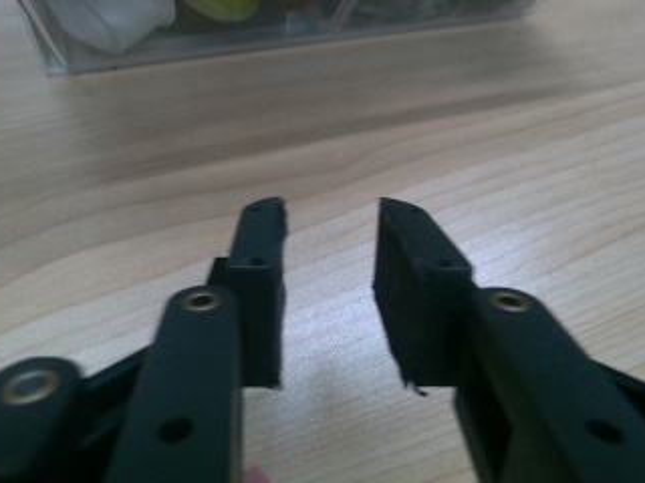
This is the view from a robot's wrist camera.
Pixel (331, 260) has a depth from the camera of 15.6 centimetres.
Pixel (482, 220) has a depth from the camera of 17.5 centimetres.
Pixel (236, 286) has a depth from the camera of 8.0 centimetres.
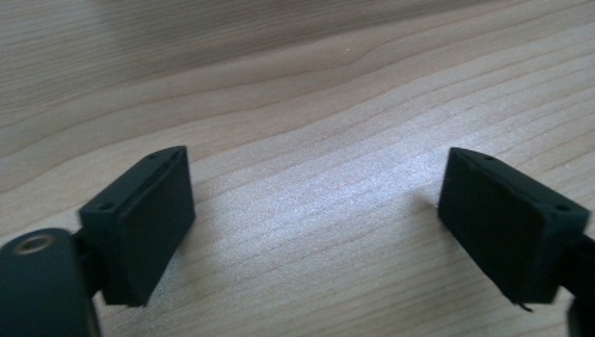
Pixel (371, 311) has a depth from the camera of 9.1 centimetres.
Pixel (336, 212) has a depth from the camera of 10.3 centimetres.
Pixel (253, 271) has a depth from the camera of 9.5 centimetres.
